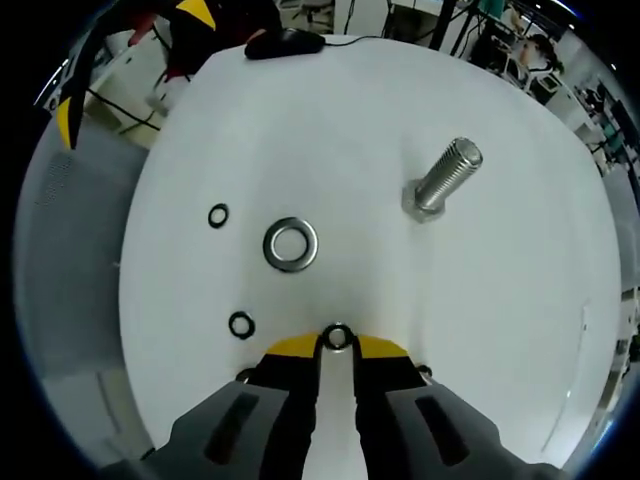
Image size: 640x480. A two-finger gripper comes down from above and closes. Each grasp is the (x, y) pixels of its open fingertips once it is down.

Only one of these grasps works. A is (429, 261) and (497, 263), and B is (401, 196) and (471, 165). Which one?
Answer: B

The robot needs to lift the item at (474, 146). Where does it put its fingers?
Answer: [[417, 152], [468, 209]]

